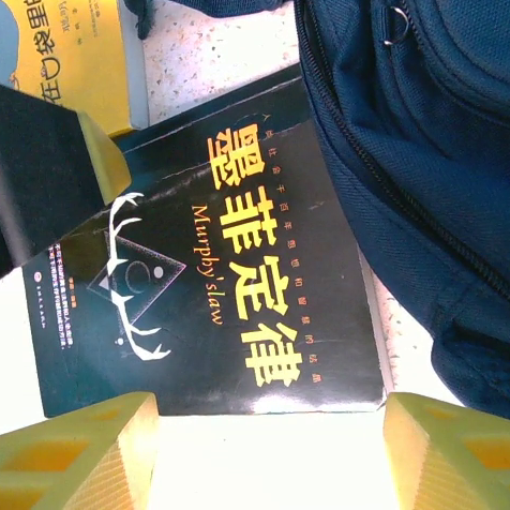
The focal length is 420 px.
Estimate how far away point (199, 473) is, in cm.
22.2
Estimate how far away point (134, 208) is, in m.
0.219
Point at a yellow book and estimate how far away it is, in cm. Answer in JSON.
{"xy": [65, 49], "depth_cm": 23.8}
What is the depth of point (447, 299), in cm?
13.1
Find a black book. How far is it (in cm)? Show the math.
Location: (215, 293)
Opposite edges: (173, 118), (219, 413)
Apparent size = √((219 - 173)² + (413 - 118)²) = 299 px
Actual size ≈ 14.6 cm
Distance = focal length · actual size / apparent size = 420 · 14.6 / 299 = 20.5 cm
